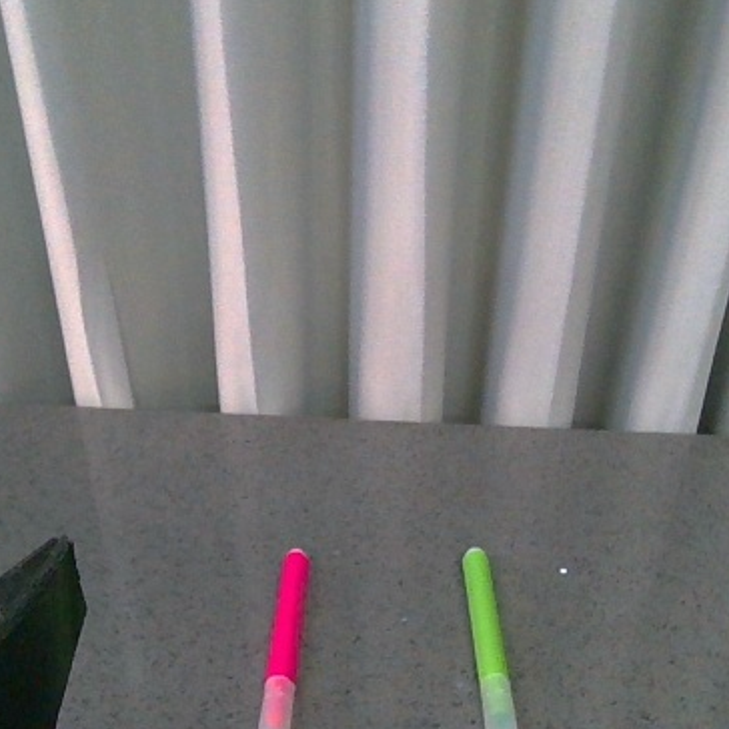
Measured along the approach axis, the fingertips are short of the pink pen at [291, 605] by 25.1 centimeters.
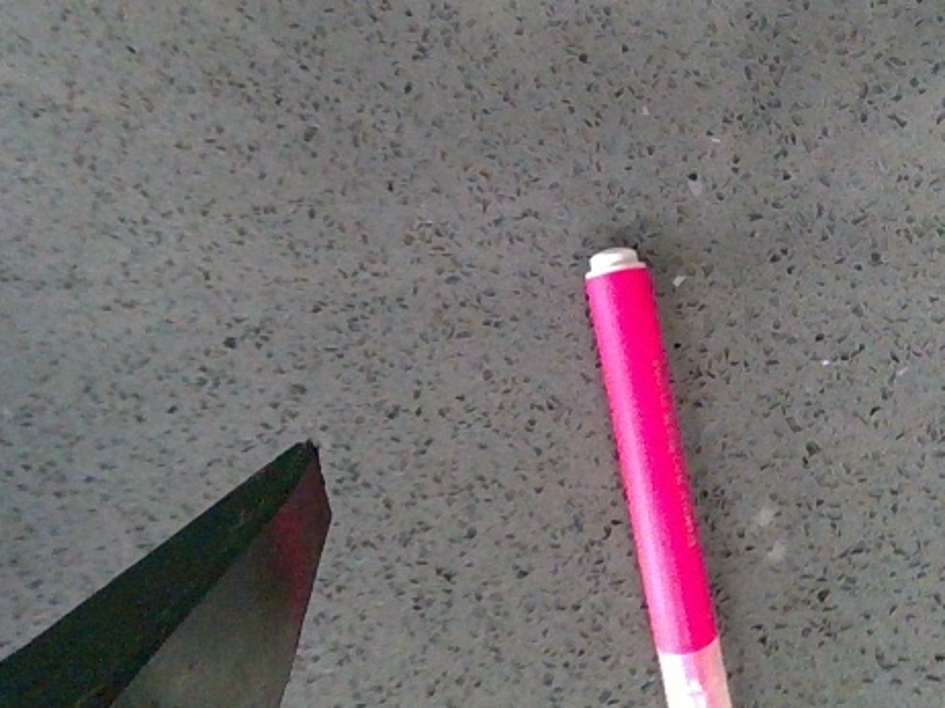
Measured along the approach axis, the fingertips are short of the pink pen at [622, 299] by 9.2 centimeters.
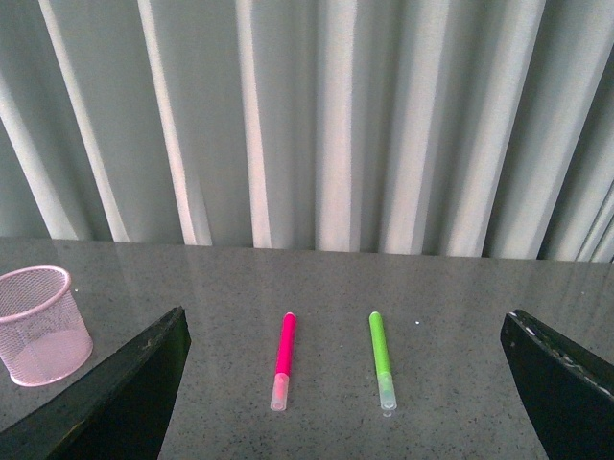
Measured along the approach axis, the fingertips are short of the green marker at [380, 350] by 23.7 centimeters.
